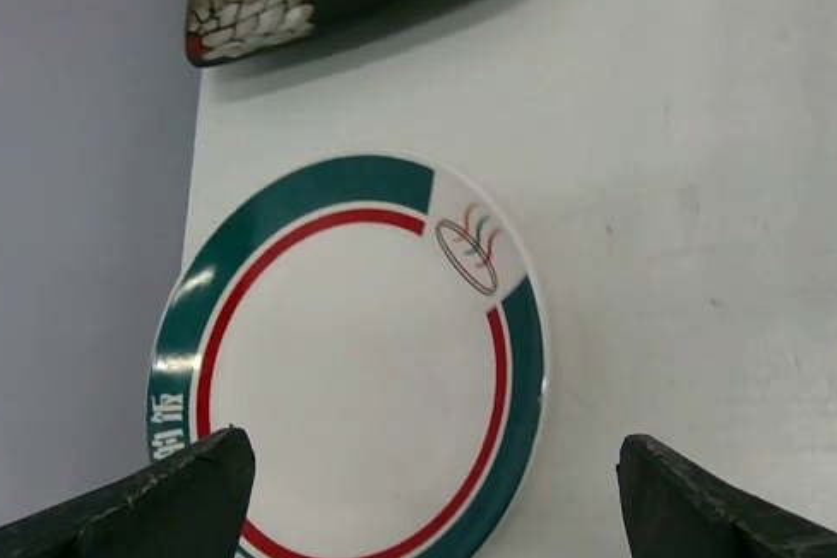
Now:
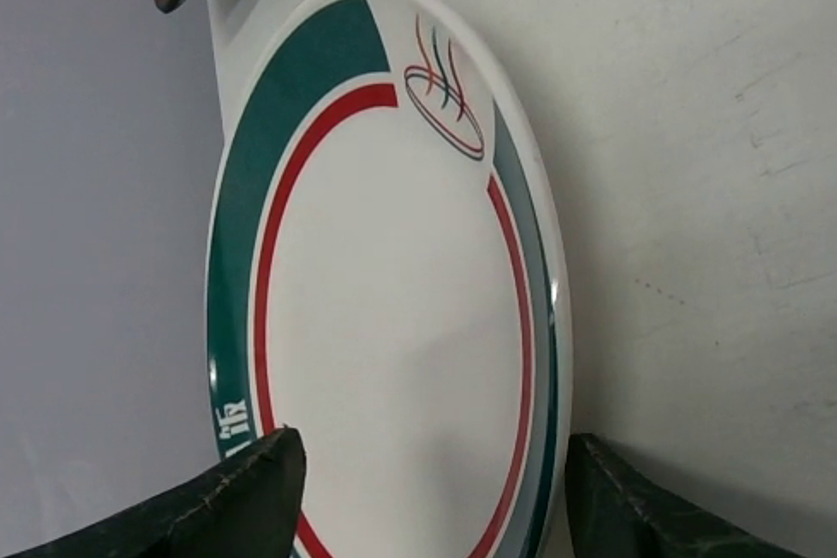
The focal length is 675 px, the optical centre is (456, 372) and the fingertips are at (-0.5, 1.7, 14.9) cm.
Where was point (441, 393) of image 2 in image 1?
[402, 429]
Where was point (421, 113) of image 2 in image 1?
[443, 249]
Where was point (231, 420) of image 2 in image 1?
[166, 408]
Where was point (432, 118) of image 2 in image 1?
[452, 256]
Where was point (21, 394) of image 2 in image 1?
out of view
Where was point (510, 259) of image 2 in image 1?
[495, 360]
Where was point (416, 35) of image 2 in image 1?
[466, 210]
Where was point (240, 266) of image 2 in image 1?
[211, 289]
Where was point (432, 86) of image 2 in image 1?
[462, 239]
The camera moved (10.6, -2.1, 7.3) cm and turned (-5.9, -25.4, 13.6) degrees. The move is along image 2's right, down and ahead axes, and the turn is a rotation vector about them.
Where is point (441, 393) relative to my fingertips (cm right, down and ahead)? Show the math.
Same point in image 1: (402, 429)
Lens distortion: small
With the camera's turn undone = (402, 429) rotated by (5.9, 25.4, -13.6) degrees = (717, 335)
Shift in x = 717 - 441 = 276 px
Pixels from centre = 717 - 456 = 261 px
Depth = (focal length * move right - pixels from centre * move ahead) / shift = (675 * 10.6 - 261 * 7.3) / 276 = (7155 - 1905.3) / 276 = 5249.7 / 276 = 19.0 cm
Right of the camera = (x - centre x) * depth / focal length = (441 - 456) * 19.0 / 675 = -0.4 cm
Down from the camera = (y - centre y) * depth / focal length = (393 - 372) * 19.0 / 675 = 0.6 cm
Offset = (right, down, depth) - fingertips = (-0.4, 0.6, 19.0) - (-0.5, 1.7, 14.9) = (0.1, -1.1, 4.1) cm
Is that point where the fingertips would close? no
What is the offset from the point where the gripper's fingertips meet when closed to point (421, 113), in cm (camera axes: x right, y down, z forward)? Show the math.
Same point in image 1: (443, 249)
Lens distortion: small
With the camera's turn undone = (443, 249) rotated by (5.9, 25.4, -13.6) degrees = (719, 130)
Shift in x = 719 - 421 = 298 px
Pixels from centre = 719 - 456 = 263 px
Depth = (focal length * move right - pixels from centre * move ahead) / shift = (675 * 10.6 - 263 * 7.3) / 298 = (7155 - 1919.9) / 298 = 5235.1 / 298 = 17.6 cm
Right of the camera = (x - centre x) * depth / focal length = (421 - 456) * 17.6 / 675 = -0.9 cm
Down from the camera = (y - centre y) * depth / focal length = (113 - 372) * 17.6 / 675 = -6.8 cm
Offset = (right, down, depth) - fingertips = (-0.9, -6.8, 17.6) - (-0.5, 1.7, 14.9) = (-0.4, -8.5, 2.7) cm
Is that point where the fingertips would close? no
